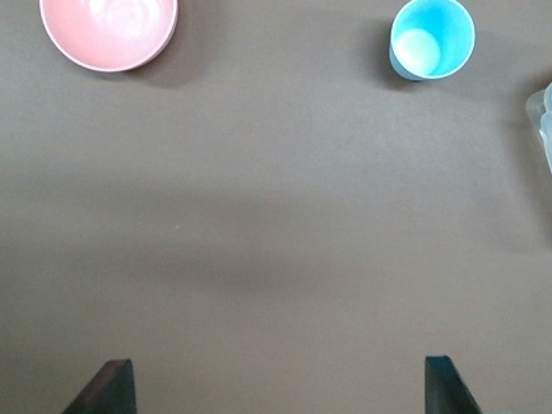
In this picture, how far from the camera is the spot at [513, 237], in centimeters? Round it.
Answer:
52 centimeters.
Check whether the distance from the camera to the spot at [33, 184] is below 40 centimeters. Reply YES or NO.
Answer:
NO.
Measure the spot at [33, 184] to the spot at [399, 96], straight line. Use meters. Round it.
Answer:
0.41 meters.
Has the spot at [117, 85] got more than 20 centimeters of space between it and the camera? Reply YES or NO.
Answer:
YES.
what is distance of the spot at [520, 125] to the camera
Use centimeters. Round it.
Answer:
51 centimeters.
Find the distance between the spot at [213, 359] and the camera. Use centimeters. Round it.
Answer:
57 centimeters.
